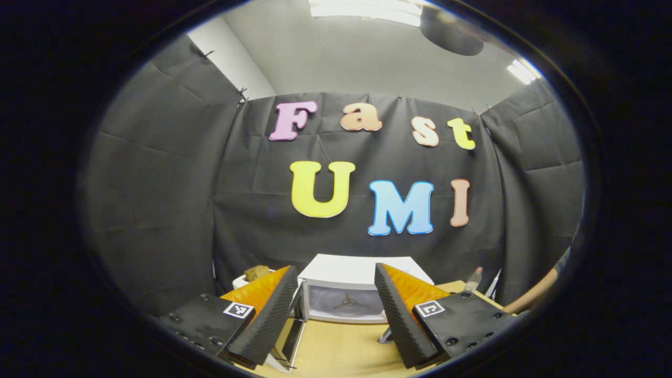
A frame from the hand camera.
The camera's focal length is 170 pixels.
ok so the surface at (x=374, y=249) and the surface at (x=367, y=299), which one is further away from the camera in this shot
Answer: Ranking the surface at (x=374, y=249) and the surface at (x=367, y=299) by depth, the farther comes out as the surface at (x=374, y=249).
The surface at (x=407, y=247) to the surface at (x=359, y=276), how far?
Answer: The surface at (x=407, y=247) and the surface at (x=359, y=276) are 44.5cm apart.
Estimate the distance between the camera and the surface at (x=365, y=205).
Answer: The range from the camera to the surface at (x=365, y=205) is 85.6cm.
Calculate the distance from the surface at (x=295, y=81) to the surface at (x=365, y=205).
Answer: Between the surface at (x=295, y=81) and the surface at (x=365, y=205), the distance is 282.1cm.
